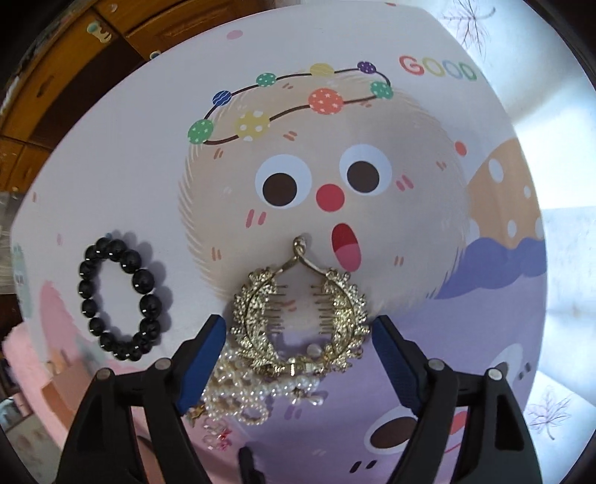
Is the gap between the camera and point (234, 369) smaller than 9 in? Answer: Yes.
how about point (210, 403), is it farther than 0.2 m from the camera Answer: No.
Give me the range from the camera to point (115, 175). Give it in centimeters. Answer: 11.8 cm.
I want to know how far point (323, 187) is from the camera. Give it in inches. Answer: 4.6 in.
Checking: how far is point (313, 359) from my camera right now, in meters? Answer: 0.118 m.
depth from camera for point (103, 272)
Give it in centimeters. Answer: 12.4 cm.
